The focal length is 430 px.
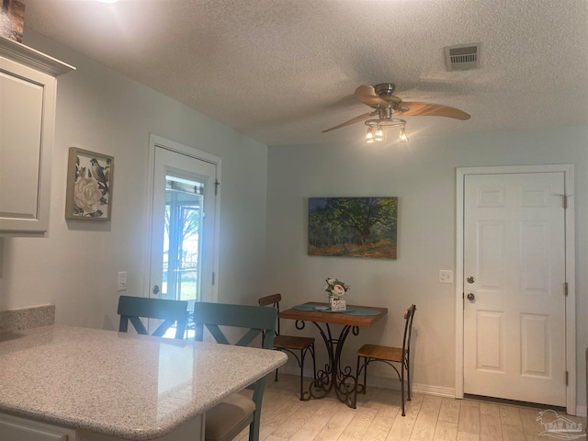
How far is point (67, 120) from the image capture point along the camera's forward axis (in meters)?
2.34

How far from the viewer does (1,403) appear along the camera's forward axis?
1215mm

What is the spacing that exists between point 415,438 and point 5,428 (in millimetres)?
2606

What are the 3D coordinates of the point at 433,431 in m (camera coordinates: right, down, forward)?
(1.02, 1.55, 3.14)

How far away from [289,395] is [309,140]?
8.00ft

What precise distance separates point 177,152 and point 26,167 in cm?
146

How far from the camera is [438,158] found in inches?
158

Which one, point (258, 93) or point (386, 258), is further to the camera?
point (386, 258)

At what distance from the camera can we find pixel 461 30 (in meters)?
2.03

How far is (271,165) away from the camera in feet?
15.2

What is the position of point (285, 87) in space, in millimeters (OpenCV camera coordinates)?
(-58, -888, 2855)

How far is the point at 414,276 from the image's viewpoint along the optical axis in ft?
13.2

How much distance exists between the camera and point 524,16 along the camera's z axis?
189 centimetres

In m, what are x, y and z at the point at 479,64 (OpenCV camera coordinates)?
(1.04, -0.88, 2.40)

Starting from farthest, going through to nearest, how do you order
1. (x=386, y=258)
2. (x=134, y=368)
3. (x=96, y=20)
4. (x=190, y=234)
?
(x=386, y=258)
(x=190, y=234)
(x=96, y=20)
(x=134, y=368)

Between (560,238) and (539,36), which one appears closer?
(539,36)

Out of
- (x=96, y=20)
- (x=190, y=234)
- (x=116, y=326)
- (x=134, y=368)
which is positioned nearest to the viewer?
(x=134, y=368)

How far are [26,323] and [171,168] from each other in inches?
56.8

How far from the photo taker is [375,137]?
2.76m

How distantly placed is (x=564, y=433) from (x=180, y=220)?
3.25 m

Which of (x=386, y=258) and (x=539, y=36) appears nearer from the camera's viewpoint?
(x=539, y=36)

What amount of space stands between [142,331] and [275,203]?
2.48m

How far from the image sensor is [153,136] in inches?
117
